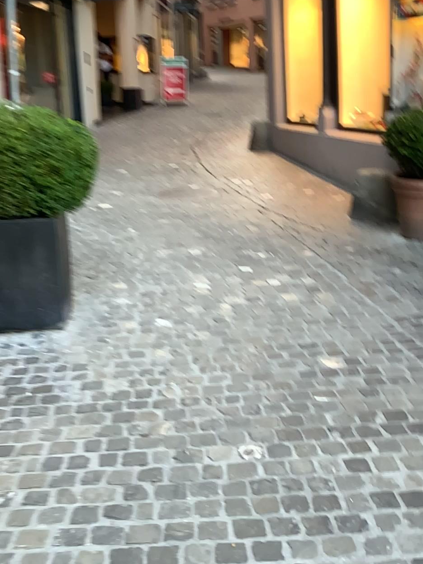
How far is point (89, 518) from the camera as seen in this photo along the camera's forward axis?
2.23 m

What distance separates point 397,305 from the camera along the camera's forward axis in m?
3.98

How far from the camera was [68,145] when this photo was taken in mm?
3763

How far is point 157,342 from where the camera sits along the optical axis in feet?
11.8

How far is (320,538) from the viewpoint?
2.13m

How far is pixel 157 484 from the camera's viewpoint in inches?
94.4

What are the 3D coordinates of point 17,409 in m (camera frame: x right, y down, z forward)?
(-0.76, 0.50, 2.92)

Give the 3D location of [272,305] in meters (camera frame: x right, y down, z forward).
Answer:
(0.34, 0.13, 4.02)

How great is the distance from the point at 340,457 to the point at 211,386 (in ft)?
2.51

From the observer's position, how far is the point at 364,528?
2.18 m

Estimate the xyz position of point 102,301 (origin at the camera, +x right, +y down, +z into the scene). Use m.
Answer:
(-0.61, 0.11, 4.10)

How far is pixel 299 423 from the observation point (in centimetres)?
280

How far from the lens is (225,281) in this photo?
439cm
